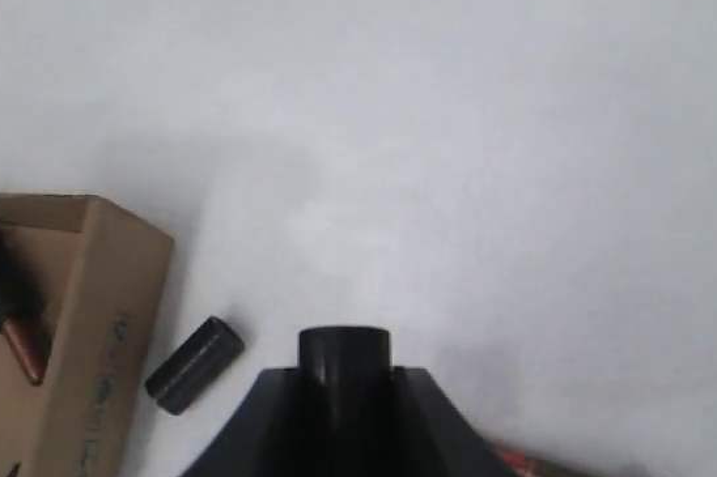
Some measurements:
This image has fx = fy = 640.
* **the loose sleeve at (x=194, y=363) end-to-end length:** 4 cm
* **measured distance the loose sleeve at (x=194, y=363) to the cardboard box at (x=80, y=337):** 4 cm
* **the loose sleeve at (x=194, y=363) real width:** 2 cm
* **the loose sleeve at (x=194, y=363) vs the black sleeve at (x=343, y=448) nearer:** the black sleeve
